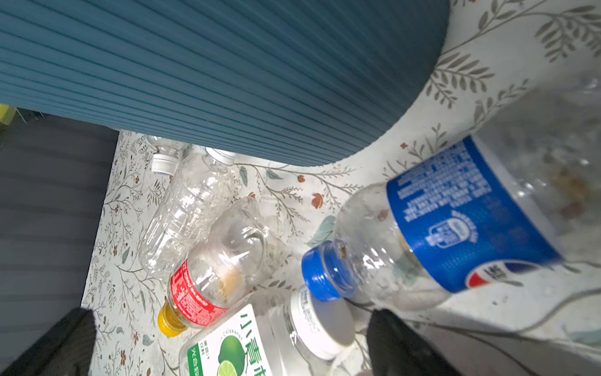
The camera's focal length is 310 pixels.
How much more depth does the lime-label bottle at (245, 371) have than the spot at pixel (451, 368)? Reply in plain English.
The distance from the camera to the lime-label bottle at (245, 371) exceeds that to the spot at pixel (451, 368) by 14.0 cm.
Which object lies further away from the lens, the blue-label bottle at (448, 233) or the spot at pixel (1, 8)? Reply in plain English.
Measured from the camera, the farther of the blue-label bottle at (448, 233) and the spot at pixel (1, 8) is the blue-label bottle at (448, 233).
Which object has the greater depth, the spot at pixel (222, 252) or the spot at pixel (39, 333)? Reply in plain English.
Checking the spot at pixel (222, 252) against the spot at pixel (39, 333), the farther from the camera turns out to be the spot at pixel (39, 333).
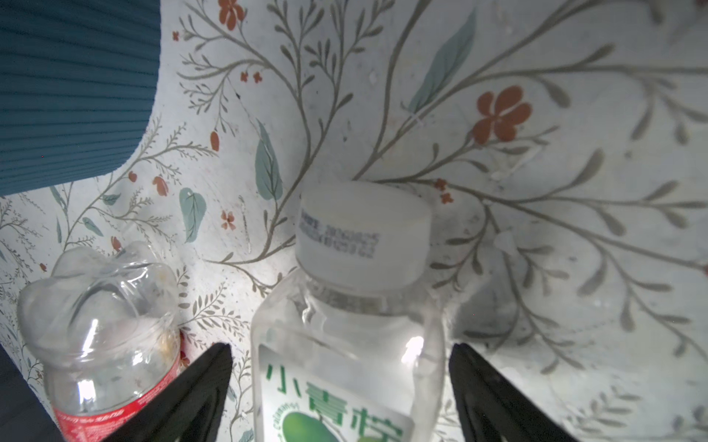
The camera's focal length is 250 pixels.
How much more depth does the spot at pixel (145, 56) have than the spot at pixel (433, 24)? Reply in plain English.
The distance from the camera to the spot at pixel (145, 56) exceeds that to the spot at pixel (433, 24) by 3.8 cm.
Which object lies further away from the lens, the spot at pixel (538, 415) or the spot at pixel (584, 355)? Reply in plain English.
Measured from the camera, the farther of the spot at pixel (538, 415) and the spot at pixel (584, 355) is the spot at pixel (584, 355).
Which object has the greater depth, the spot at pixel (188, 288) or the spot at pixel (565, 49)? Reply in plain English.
Checking the spot at pixel (188, 288) against the spot at pixel (565, 49), the farther from the camera turns out to be the spot at pixel (188, 288).
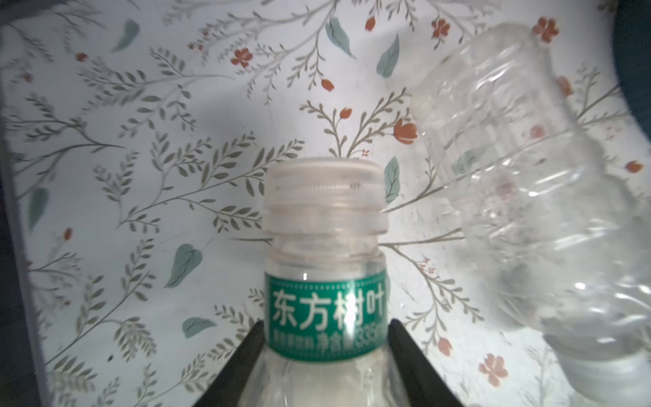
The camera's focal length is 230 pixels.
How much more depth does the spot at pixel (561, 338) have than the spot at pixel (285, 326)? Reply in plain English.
The distance from the camera to the spot at pixel (561, 338) exceeds that to the spot at pixel (285, 326) by 3.5 cm.
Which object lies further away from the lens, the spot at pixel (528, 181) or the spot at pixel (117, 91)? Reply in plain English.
Measured from the camera, the farther of the spot at pixel (528, 181) and the spot at pixel (117, 91) is the spot at pixel (117, 91).
